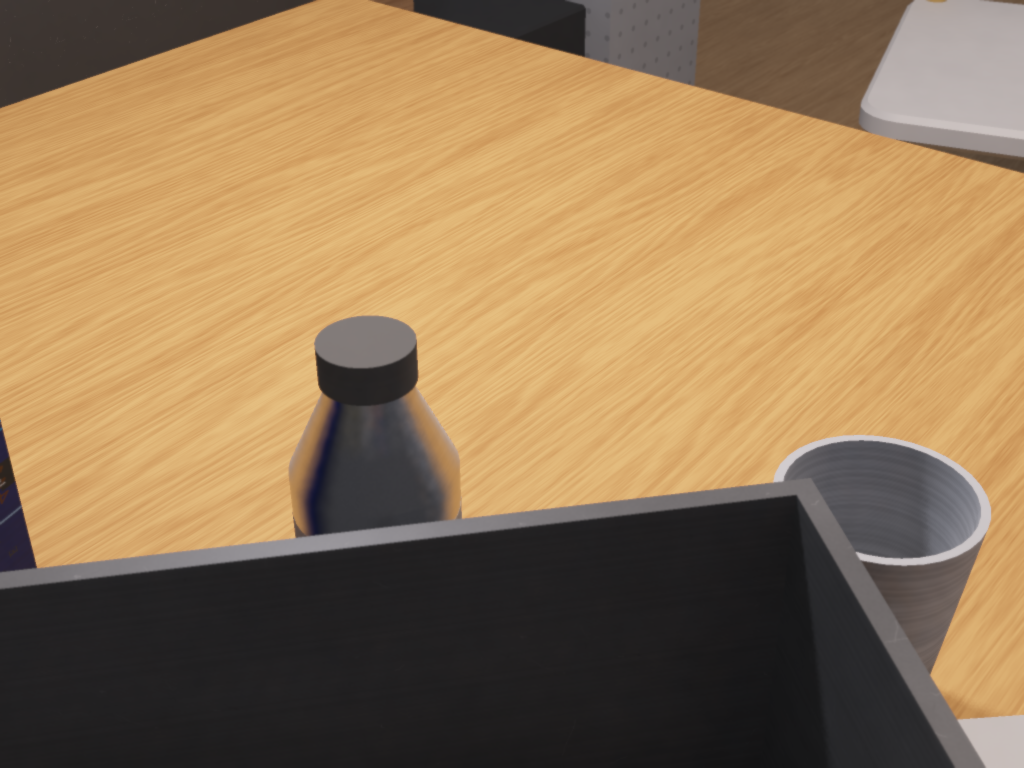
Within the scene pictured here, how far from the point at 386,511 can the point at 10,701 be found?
0.115 meters

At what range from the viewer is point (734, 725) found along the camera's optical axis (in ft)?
1.428

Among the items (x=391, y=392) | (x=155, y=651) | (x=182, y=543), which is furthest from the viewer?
(x=182, y=543)

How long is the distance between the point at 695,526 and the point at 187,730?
155 millimetres

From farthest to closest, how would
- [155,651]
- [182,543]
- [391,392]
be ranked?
[182,543], [391,392], [155,651]

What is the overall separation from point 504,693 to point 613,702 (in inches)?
1.37

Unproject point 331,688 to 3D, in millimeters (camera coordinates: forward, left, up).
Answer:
(396, 51, -87)

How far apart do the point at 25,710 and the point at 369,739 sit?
97 mm

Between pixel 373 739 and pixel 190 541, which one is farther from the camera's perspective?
pixel 190 541

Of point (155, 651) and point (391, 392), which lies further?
point (391, 392)

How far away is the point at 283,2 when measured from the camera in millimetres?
1124

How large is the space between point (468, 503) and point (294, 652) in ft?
0.661

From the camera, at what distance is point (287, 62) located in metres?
1.028

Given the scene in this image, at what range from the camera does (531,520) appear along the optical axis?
0.379 metres

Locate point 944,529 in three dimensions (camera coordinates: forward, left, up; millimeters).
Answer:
(459, -143, -48)

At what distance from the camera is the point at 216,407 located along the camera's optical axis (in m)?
0.643

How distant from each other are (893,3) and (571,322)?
2718 mm

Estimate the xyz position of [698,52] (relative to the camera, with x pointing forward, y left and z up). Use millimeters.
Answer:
(2889, -388, 689)

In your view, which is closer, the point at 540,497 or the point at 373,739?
the point at 373,739

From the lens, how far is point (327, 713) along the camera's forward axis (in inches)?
15.78

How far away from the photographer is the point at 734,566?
399 millimetres

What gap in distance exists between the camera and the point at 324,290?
0.736 meters

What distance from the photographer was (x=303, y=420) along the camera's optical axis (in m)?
0.634
